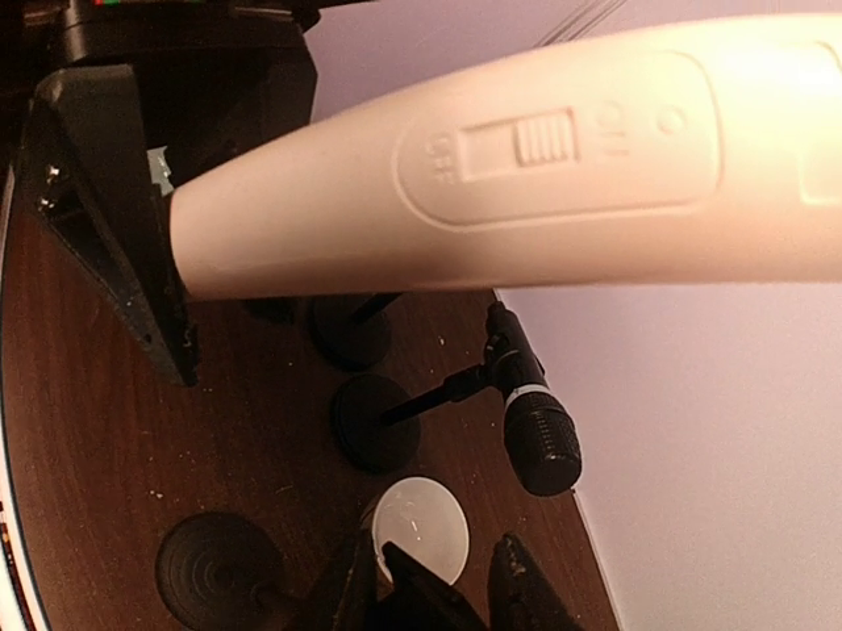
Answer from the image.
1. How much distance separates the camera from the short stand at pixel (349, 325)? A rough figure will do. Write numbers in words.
fifty centimetres
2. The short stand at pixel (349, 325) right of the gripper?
nope
